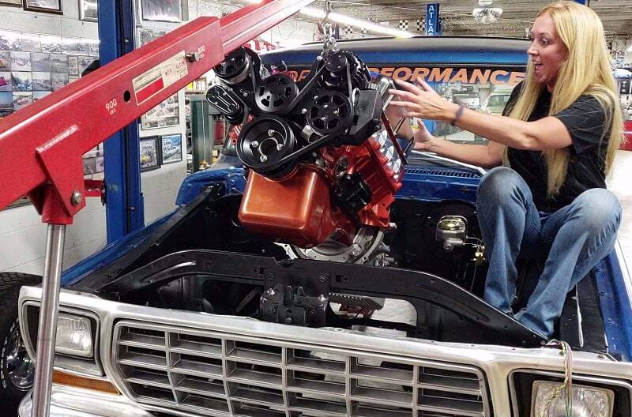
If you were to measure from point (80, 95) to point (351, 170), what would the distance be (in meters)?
0.96

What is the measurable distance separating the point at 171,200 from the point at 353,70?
3.55 meters

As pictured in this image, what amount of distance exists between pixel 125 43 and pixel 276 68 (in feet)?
3.89

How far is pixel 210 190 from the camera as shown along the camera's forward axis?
91.8 inches

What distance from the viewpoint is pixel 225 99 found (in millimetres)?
1615

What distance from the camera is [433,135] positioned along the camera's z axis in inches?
97.7

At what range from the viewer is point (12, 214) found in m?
3.34

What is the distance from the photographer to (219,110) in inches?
66.9

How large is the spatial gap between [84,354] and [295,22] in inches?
626

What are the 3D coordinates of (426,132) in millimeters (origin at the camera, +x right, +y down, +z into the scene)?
(446, -308, 2270)

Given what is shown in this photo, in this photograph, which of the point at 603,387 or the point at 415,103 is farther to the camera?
the point at 415,103

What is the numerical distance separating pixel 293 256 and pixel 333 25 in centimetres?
82

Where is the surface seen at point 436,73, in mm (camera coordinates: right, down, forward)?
(533, -600, 2484)

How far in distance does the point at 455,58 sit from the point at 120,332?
1.78 m

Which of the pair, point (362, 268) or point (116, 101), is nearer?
point (116, 101)

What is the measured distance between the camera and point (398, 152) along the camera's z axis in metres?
1.96

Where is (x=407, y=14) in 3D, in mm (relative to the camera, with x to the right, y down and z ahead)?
(2833, -6022, 17422)

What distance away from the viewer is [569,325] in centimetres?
154

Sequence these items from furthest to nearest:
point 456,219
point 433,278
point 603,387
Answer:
1. point 456,219
2. point 433,278
3. point 603,387

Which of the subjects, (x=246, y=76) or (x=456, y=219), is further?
(x=456, y=219)

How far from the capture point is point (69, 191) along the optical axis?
89 centimetres

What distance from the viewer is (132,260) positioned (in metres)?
1.86

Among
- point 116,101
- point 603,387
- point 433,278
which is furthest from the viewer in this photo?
point 433,278
